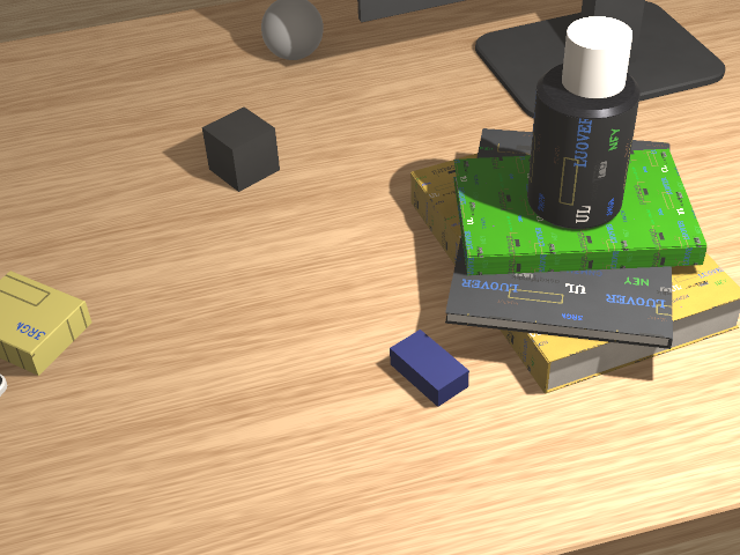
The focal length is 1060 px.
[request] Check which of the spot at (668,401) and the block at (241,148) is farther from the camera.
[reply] The block at (241,148)
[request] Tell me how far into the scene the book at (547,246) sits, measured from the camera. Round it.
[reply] 81 centimetres
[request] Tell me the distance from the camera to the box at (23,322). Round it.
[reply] 83 centimetres
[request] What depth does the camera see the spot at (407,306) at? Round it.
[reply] 86 centimetres
